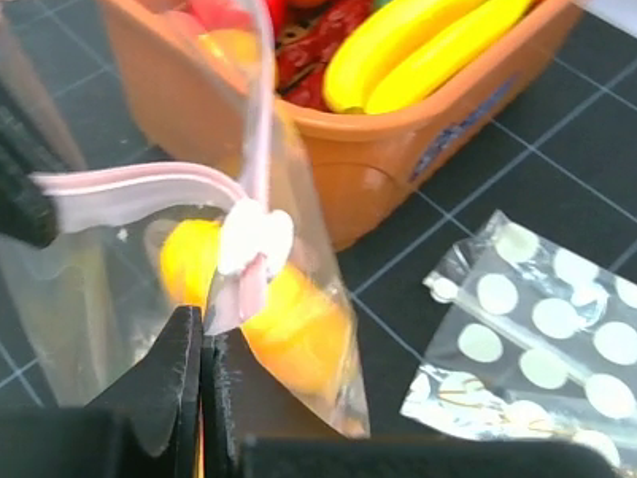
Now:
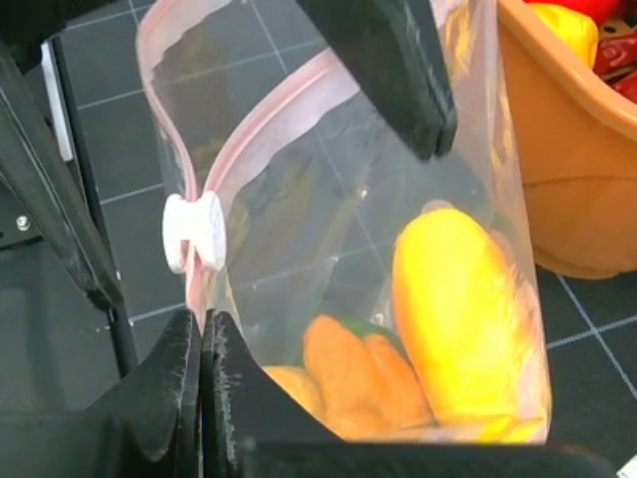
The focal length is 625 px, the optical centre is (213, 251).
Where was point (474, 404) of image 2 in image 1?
hidden
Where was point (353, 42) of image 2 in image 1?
moved
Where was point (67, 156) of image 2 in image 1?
out of view
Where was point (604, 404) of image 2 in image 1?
[376, 355]
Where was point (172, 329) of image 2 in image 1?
on the gripper
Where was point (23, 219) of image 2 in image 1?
out of view
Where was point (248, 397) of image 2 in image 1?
on the gripper
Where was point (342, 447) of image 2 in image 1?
on the gripper
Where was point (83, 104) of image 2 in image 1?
out of view
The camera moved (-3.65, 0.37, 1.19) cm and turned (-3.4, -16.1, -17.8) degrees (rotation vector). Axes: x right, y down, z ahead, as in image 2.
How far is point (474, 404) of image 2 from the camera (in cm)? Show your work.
In image 1: hidden, so can't triangulate
Depth by eye ≈ 26.1 cm
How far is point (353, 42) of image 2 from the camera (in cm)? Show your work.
In image 1: it moved, so can't triangulate
Depth by eye ≈ 12.8 cm
